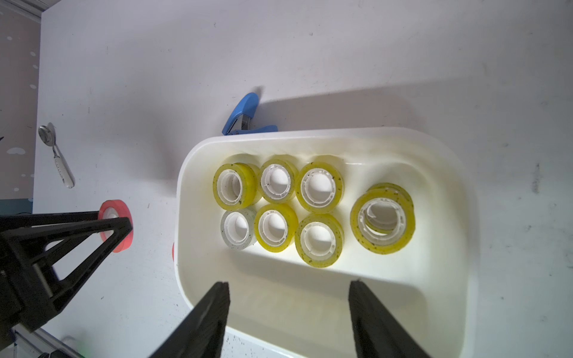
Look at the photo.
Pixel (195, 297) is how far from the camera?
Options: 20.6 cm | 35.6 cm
20.6 cm
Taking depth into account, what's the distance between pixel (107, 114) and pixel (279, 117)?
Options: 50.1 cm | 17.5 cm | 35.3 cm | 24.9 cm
35.3 cm
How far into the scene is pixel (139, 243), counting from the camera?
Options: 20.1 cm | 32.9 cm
32.9 cm
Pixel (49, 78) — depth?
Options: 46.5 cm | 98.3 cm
46.5 cm
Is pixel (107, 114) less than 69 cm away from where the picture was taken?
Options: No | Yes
Yes
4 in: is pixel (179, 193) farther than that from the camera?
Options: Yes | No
Yes
